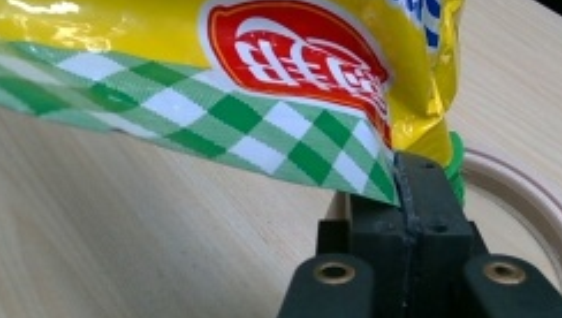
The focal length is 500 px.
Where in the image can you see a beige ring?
(544, 220)

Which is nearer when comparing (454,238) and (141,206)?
(454,238)

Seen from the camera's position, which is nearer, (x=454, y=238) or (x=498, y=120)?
(x=454, y=238)

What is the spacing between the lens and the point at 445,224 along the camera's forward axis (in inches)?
3.14

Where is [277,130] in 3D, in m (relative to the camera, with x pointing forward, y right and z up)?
(0.084, 0.000, 0.005)

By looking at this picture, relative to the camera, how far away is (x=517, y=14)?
483 mm

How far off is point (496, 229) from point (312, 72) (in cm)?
20.5

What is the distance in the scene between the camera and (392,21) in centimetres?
10.9

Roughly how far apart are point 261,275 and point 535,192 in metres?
0.120

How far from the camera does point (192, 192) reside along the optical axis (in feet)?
0.811

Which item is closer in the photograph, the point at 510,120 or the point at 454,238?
the point at 454,238

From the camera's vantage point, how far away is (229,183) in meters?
0.255

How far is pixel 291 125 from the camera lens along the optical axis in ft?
0.279

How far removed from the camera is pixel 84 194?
23.6 cm

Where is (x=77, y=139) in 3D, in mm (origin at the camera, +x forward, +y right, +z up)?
(261, -99, 10)

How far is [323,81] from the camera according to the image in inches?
3.69

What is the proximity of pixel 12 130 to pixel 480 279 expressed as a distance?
247mm

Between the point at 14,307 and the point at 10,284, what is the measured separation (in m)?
0.010
